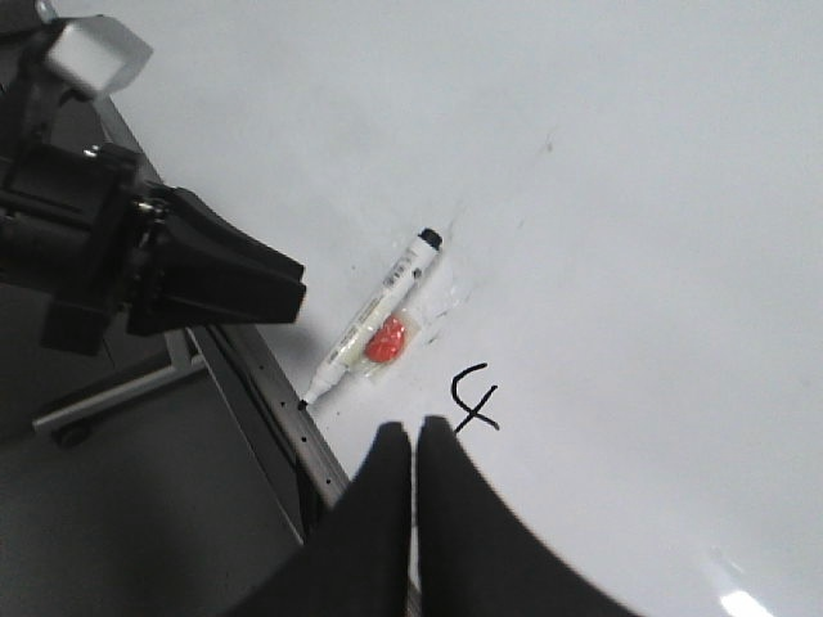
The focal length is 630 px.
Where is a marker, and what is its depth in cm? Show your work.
Pixel: (421, 251)
Edge pixels: (303, 406), (436, 233)
Size in the image = √((436 − 303)² + (406 − 233)²) = 218 px
Physical size ≈ 13.8 cm
Depth = focal length × physical size ÷ size in the image = 630 × 13.8 ÷ 218 = 39.9 cm
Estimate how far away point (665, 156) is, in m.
0.32
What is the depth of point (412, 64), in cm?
42.2
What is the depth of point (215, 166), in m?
0.51
